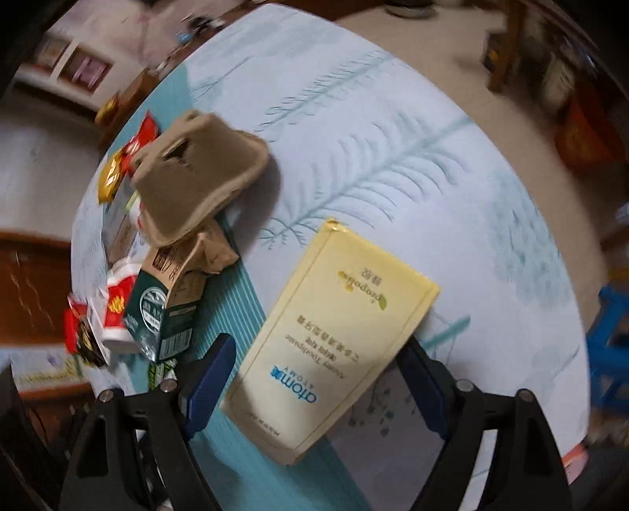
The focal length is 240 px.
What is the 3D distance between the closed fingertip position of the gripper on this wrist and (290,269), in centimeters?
4.1

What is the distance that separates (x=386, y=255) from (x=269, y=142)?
0.401 feet

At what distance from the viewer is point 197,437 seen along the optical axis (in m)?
0.158

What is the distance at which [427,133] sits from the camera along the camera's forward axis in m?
0.115

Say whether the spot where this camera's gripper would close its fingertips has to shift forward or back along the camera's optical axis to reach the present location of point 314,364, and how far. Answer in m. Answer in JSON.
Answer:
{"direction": "back", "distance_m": 0.039}

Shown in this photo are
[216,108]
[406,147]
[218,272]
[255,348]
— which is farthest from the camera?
[216,108]

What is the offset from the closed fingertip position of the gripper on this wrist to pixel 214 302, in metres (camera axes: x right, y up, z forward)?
(-0.071, 0.014, 0.026)

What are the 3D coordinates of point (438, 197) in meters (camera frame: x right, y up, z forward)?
(0.066, 0.039, 0.112)

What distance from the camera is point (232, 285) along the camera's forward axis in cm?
15.1

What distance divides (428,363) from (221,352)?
8.6 cm

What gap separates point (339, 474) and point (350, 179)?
0.187m

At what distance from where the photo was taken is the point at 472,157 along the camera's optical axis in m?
0.105

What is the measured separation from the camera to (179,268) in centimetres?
13.2

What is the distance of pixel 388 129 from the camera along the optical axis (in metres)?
0.123

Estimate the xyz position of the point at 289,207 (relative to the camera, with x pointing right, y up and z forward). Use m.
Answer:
(-0.016, 0.038, 0.141)

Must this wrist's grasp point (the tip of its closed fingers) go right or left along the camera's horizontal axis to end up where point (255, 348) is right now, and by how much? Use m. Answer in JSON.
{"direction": "left", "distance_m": 0.027}

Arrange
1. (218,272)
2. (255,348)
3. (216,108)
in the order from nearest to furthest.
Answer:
(255,348)
(218,272)
(216,108)

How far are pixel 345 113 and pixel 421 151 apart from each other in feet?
0.186

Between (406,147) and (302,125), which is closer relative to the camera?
(406,147)

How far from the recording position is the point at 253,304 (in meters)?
0.144

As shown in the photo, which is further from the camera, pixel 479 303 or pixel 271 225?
pixel 271 225

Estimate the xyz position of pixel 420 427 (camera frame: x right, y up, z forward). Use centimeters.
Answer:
(6.0, -8.9, 10.5)

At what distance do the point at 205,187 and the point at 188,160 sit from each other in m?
0.018

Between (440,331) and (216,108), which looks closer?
(440,331)

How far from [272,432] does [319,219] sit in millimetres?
116

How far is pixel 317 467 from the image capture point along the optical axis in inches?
4.80

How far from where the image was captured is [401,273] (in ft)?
0.273
